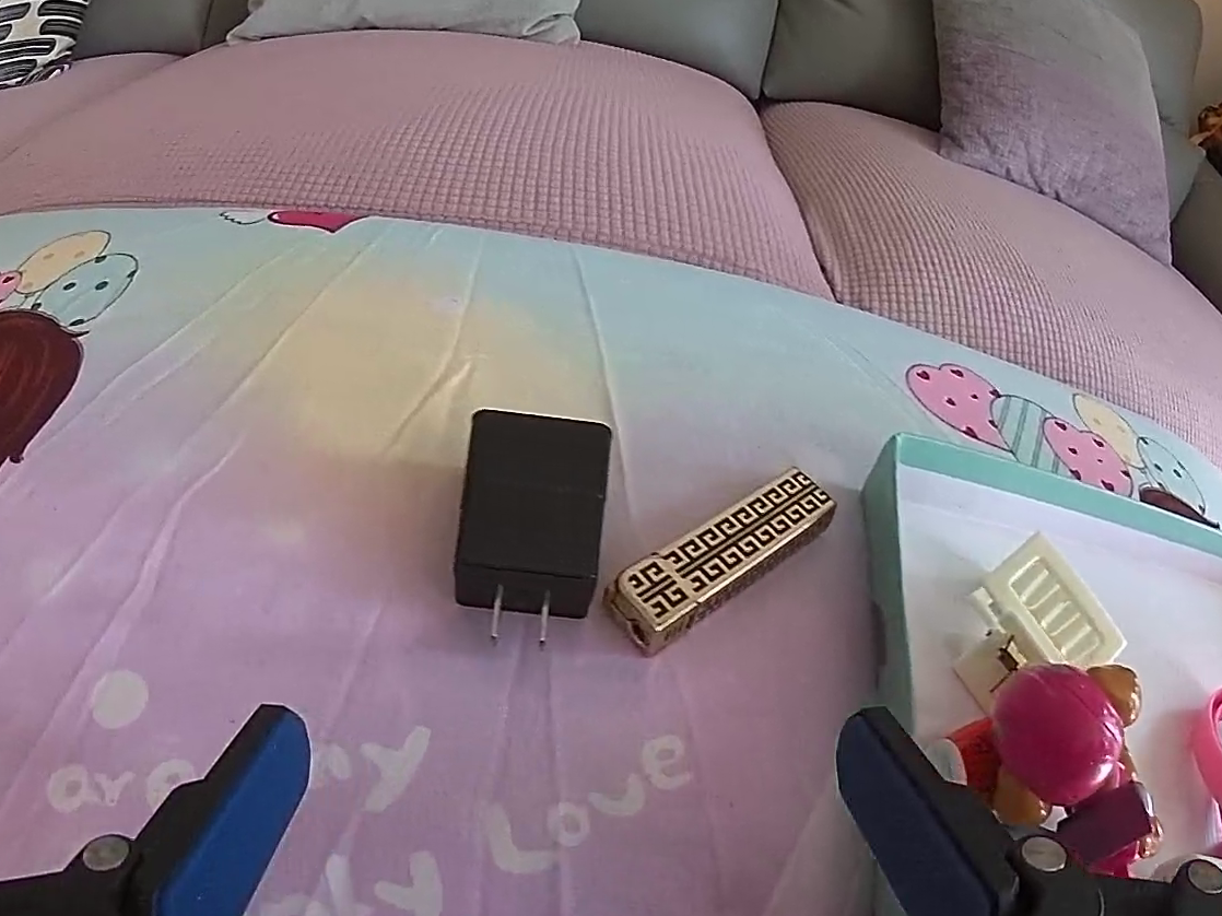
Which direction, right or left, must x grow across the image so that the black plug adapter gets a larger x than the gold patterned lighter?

left

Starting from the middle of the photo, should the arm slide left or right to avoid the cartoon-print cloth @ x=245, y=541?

right

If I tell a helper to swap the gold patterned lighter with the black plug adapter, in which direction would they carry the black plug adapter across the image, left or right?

right

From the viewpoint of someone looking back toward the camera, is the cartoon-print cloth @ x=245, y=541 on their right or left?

right

